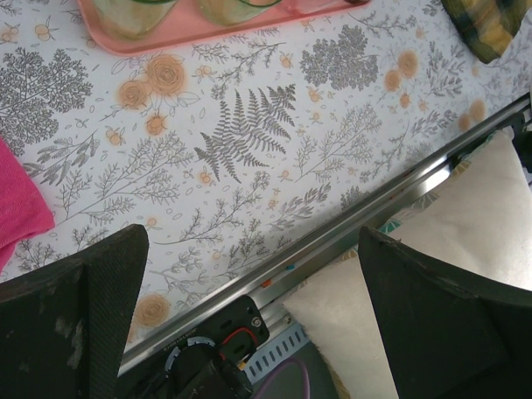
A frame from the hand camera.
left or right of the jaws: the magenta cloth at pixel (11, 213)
That's left.

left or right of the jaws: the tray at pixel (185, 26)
That's left.

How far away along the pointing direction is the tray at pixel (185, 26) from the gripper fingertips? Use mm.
Approximately 297 mm.

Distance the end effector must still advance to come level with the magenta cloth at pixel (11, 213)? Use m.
Close to 0.10 m.

